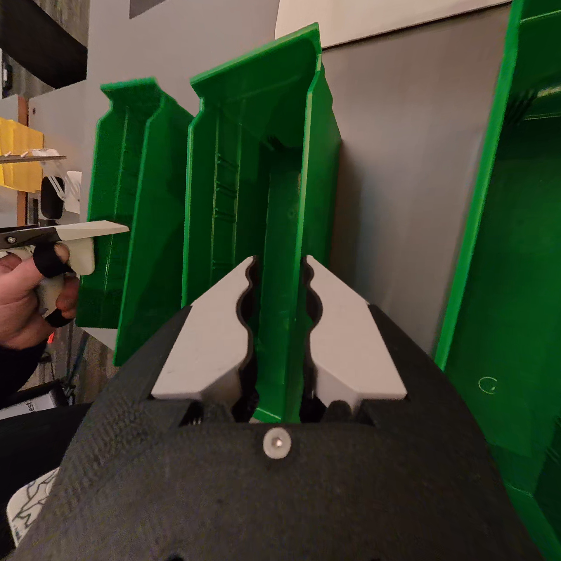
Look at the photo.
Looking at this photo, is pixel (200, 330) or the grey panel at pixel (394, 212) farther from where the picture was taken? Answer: grey panel at pixel (394, 212)
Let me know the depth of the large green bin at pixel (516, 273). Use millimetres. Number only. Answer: 170
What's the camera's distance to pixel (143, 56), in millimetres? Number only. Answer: 372
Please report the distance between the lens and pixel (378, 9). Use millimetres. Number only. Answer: 204
